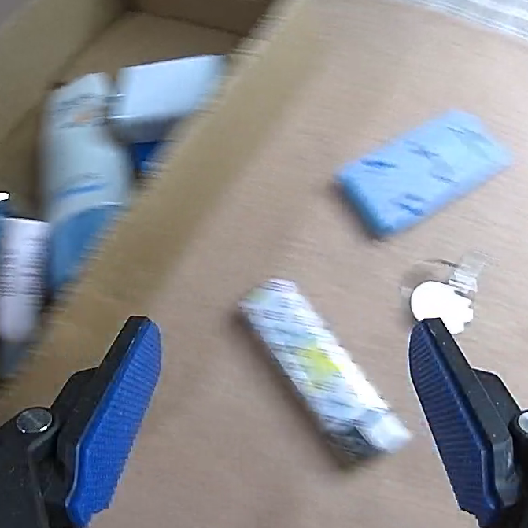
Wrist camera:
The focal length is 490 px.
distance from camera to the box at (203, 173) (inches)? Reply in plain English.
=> Relative to the camera, the box at (203, 173) sits at a depth of 7.7 inches.
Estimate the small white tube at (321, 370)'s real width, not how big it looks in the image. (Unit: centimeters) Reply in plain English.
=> The small white tube at (321, 370) measures 2.6 centimeters across.
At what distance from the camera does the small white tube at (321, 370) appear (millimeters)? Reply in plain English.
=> The small white tube at (321, 370) has a depth from the camera of 175 millimeters.
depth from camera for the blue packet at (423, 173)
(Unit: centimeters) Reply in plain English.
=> From the viewpoint of this photo, the blue packet at (423, 173) is 21.6 centimeters away.
